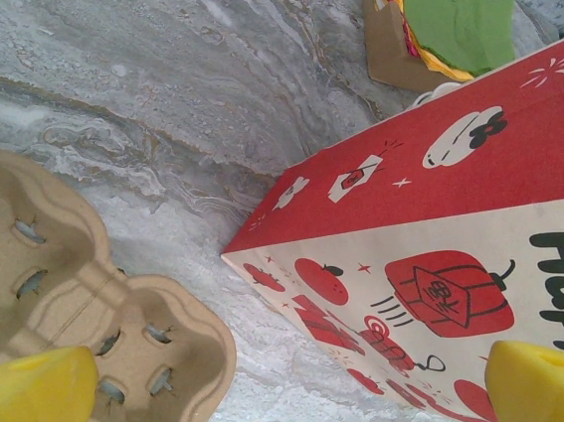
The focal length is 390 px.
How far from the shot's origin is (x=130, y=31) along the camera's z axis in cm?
32.0

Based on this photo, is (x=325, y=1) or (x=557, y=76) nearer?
(x=557, y=76)

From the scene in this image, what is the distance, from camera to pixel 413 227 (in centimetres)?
15.8

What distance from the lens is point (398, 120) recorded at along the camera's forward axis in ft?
0.799

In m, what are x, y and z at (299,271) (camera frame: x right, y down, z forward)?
(0.012, 0.039, 0.251)

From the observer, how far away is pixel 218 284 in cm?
31.9

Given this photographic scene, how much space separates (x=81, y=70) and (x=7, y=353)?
0.667ft

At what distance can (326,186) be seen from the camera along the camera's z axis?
25.6cm

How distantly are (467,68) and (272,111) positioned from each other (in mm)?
228

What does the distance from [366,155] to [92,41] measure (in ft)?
0.755

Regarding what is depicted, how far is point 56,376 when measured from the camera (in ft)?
0.259

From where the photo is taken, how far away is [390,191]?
0.616 ft

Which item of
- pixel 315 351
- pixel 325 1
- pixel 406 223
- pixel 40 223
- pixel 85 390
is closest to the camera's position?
pixel 85 390

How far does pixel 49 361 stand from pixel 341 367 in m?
0.324

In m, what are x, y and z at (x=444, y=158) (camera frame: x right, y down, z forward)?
(0.072, -0.023, 0.173)

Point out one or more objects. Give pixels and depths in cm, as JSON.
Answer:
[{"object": "empty cardboard carrier", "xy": [51, 278], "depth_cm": 24.0}]

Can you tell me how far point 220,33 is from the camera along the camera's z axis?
362mm

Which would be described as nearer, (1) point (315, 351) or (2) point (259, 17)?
(1) point (315, 351)
